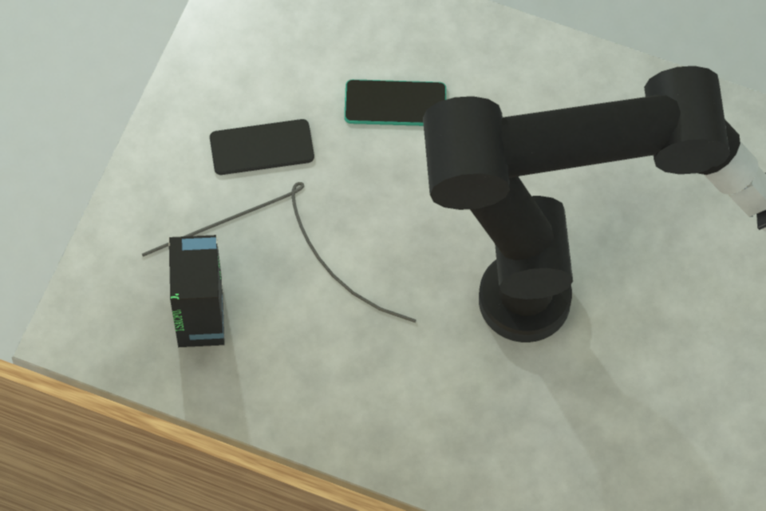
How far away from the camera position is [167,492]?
10.244 ft

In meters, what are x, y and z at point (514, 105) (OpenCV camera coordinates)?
(0.192, -0.219, 3.638)

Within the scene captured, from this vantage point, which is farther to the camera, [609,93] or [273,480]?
[609,93]

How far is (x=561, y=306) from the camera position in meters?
3.463

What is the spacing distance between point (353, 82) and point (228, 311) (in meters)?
0.404

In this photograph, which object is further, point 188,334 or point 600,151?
point 188,334

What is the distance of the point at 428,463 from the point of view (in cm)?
340.0

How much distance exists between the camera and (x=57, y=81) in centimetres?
443.8

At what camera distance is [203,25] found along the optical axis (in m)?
3.691

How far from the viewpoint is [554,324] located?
3454mm

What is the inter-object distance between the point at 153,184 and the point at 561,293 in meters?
0.609

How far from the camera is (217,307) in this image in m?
3.355

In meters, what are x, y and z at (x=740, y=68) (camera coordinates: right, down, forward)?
(0.641, -0.336, 4.461)

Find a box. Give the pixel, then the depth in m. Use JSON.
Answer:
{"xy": [196, 291], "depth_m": 3.328}

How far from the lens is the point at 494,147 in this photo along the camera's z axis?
119.84 inches

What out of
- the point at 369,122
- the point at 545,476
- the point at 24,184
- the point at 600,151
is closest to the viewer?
the point at 600,151

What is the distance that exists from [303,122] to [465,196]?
1.965ft

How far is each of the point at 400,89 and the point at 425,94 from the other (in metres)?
0.037
